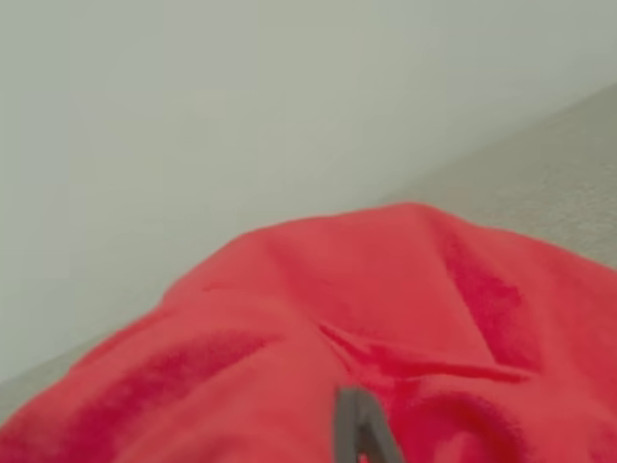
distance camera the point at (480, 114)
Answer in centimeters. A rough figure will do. 67 cm.
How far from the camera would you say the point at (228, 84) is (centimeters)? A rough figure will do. 53 cm.
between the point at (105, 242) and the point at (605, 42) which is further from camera The point at (605, 42).
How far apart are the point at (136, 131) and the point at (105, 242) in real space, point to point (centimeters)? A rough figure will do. 7 cm.
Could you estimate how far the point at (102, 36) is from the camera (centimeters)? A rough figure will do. 47 cm.
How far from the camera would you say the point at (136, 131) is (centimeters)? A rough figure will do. 49 cm.
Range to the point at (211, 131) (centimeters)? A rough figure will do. 53 cm.
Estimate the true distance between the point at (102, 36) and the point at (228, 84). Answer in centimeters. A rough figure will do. 9 cm.
